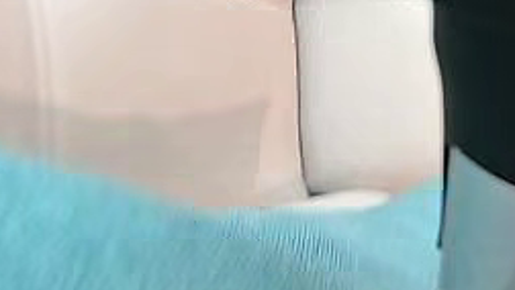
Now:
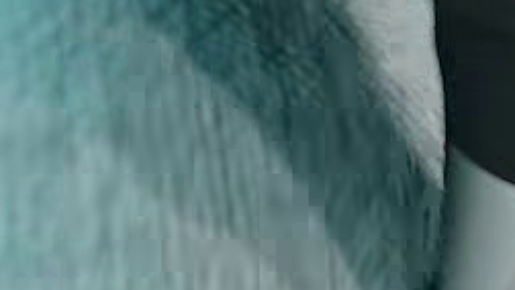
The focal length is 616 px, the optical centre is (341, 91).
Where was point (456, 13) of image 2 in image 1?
on the gripper
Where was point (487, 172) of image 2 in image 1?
on the gripper
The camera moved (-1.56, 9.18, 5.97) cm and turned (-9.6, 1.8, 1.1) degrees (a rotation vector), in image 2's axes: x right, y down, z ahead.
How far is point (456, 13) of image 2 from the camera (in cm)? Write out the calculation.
Match in image 1: it moves with the camera, so can't triangulate
Depth by eye ≈ 6.6 cm
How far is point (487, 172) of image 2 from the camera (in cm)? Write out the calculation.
Match in image 1: it moves with the camera, so can't triangulate
Depth by eye ≈ 7.2 cm
